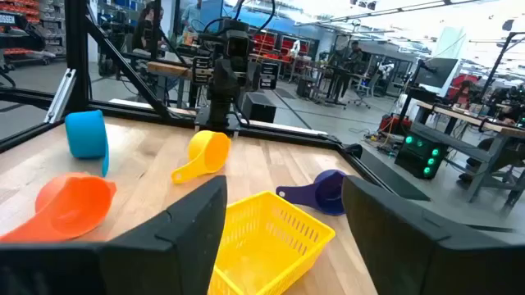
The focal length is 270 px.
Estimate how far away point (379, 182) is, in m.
0.602
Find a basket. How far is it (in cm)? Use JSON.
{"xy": [274, 240], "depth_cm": 36.6}
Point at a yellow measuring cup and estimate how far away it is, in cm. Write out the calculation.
Location: (210, 142)
Opposite edges: (189, 152), (218, 169)
Apparent size = sqrt((218 - 189)^2 + (169 - 152)^2) = 34 px
Real size ≈ 6.8 cm
Distance = focal length * real size / apparent size = 270 * 6.8 / 34 = 54.0 cm
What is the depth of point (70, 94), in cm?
64.9
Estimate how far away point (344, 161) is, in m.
0.736
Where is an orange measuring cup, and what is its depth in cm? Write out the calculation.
Location: (75, 196)
Opposite edges: (38, 195), (82, 233)
Apparent size = sqrt((82 - 38)^2 + (233 - 195)^2) = 58 px
Real size ≈ 6.3 cm
Distance = focal length * real size / apparent size = 270 * 6.3 / 58 = 29.3 cm
